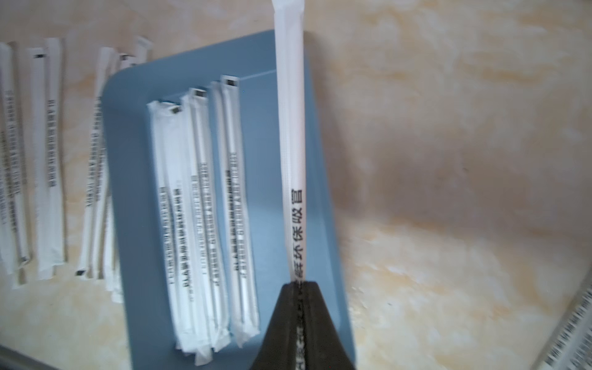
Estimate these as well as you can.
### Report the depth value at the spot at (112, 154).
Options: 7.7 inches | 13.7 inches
7.7 inches

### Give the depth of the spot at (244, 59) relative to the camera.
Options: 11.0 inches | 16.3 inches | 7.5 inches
7.5 inches

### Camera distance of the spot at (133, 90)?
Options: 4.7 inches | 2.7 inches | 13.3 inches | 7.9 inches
7.9 inches

